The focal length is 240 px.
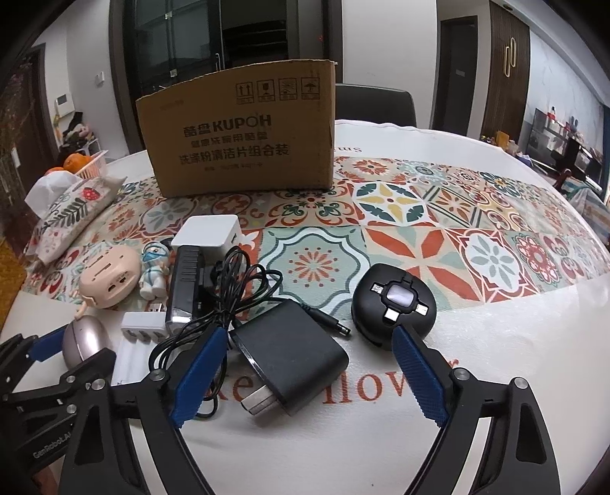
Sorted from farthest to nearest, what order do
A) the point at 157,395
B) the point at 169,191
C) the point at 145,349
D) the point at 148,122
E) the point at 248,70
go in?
the point at 169,191, the point at 148,122, the point at 248,70, the point at 145,349, the point at 157,395

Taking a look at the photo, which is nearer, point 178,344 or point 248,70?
point 178,344

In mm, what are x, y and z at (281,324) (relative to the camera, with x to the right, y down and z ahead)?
(-14, 31, 116)

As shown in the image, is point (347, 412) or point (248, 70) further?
point (248, 70)

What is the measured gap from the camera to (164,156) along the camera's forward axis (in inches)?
8.74

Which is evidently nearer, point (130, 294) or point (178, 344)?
point (178, 344)

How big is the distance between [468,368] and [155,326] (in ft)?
0.678

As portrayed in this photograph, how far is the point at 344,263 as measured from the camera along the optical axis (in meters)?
0.184

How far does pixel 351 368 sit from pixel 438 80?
12.995ft

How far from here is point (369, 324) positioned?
123 mm

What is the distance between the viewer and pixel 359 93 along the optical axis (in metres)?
0.635

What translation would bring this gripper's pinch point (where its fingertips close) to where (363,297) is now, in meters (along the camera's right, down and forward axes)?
(0.031, -0.016, 0.003)

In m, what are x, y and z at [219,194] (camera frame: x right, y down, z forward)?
(-0.112, -0.084, 0.270)

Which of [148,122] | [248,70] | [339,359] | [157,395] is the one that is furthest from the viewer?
[148,122]

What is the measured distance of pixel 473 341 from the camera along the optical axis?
0.128 m

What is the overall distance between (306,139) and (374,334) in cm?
18.7

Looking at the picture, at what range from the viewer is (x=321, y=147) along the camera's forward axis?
0.704 ft

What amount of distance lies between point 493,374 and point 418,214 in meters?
0.177

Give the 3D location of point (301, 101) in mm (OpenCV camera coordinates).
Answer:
(-6, -148, 179)

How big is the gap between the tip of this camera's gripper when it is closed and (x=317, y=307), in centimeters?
2.8

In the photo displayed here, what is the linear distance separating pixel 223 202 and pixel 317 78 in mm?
171

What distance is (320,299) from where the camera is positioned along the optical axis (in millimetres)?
161

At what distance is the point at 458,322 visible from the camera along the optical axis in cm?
14.0

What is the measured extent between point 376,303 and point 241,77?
0.723 feet

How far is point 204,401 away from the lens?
4.31 inches

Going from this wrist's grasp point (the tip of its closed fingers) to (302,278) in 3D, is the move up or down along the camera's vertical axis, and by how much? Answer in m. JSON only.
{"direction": "up", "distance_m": 0.024}

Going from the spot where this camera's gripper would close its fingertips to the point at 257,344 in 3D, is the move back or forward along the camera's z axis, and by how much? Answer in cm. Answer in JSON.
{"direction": "back", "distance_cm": 2.3}
